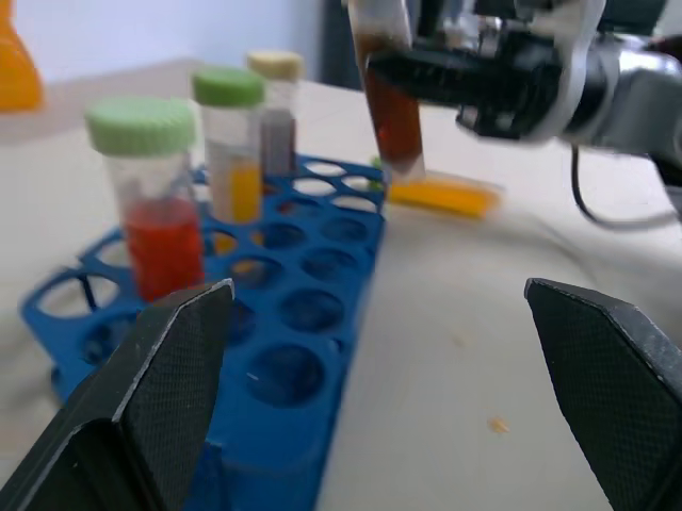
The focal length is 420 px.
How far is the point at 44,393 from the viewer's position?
0.18m

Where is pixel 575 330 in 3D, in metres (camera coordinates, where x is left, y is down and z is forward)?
(-0.046, 0.014, 0.081)

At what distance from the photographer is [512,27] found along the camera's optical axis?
0.758 ft

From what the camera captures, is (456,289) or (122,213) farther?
(456,289)

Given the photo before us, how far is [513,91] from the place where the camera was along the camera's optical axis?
8.93 inches

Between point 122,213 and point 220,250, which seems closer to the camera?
point 122,213

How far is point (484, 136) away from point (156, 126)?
191 mm

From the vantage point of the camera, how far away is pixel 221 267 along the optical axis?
19.5 centimetres

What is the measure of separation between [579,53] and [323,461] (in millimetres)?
240

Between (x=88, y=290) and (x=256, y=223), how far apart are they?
8.7 centimetres

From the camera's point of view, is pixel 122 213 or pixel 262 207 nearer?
pixel 122 213

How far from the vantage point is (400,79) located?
8.64 inches

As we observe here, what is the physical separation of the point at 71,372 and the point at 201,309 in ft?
0.29

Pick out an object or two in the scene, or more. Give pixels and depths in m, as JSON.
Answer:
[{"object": "cream-capped tube", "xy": [278, 112], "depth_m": 0.261}, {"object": "yellow tube", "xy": [442, 196], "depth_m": 0.360}]

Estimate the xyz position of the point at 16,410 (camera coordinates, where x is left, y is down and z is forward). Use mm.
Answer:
(133, 63, 169)

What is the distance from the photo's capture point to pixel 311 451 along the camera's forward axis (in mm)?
121

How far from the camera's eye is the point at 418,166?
0.27 metres

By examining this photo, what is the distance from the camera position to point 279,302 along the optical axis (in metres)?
0.18
